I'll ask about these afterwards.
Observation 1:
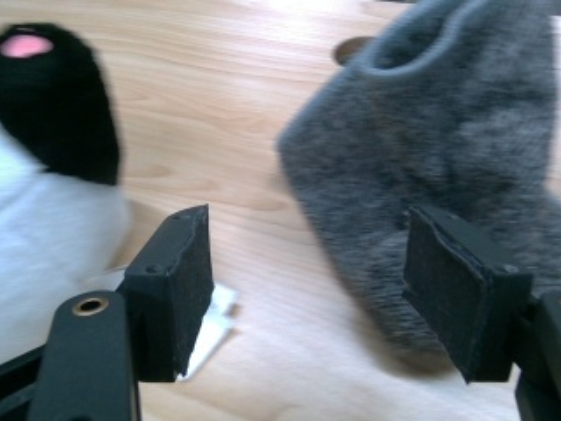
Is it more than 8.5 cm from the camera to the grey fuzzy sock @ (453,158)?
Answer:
Yes.
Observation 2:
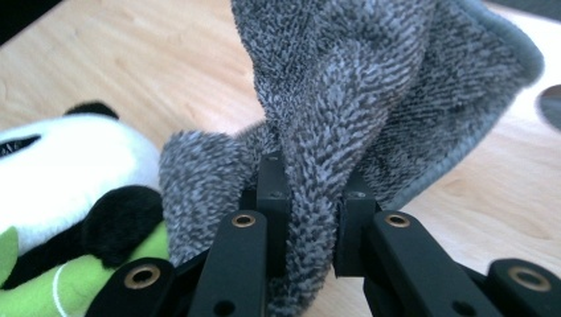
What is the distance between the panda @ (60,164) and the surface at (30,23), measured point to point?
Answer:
My estimate is 37.6 cm.
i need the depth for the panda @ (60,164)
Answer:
The camera is 13.6 cm from the panda @ (60,164).
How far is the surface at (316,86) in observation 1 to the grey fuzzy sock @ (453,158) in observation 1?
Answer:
roughly 16.5 cm
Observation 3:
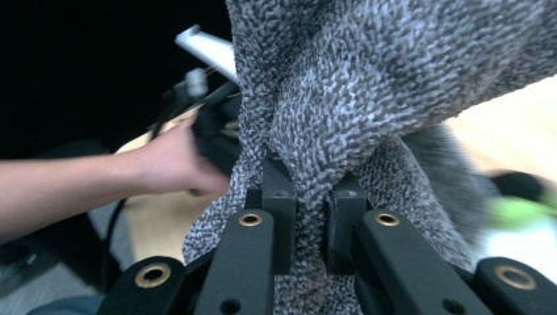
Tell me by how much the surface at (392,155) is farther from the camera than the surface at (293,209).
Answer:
by 2.7 cm
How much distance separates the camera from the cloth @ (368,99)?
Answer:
It's 7.4 cm away.
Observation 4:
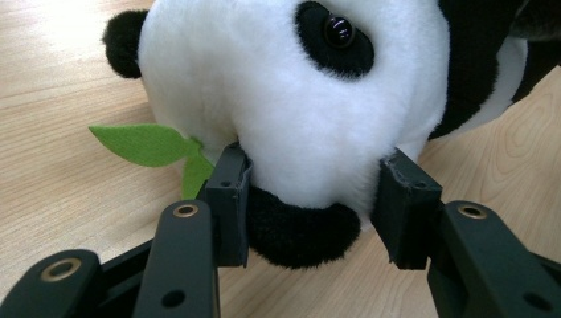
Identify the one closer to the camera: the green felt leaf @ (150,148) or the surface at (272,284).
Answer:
The green felt leaf @ (150,148) is nearer the lens.
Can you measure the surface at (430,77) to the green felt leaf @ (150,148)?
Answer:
It's about 10.5 cm.
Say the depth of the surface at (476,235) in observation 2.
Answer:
That's 18.6 cm.
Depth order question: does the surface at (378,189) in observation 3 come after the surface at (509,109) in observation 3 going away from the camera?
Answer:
No.
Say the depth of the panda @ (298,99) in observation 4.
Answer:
Looks like 9.0 cm.
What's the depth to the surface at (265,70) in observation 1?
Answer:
Approximately 31.0 cm.
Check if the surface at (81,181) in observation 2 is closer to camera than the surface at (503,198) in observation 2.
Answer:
Yes.
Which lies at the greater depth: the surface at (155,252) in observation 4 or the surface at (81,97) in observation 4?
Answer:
It's the surface at (81,97) in observation 4.
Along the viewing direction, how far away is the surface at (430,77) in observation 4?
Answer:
Maybe 9.9 cm.
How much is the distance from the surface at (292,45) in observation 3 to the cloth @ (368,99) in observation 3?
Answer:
That's roughly 2.6 cm.
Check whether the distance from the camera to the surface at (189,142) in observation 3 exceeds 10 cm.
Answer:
Yes.
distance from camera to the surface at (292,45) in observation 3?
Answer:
Approximately 8.0 cm.
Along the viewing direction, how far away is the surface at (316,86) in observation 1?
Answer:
It's about 28.9 cm away.
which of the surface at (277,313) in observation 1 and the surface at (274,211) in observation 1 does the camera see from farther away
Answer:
It's the surface at (274,211) in observation 1.
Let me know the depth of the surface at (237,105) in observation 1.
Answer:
Around 28.7 cm.
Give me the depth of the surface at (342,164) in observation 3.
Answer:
Roughly 7.8 cm.
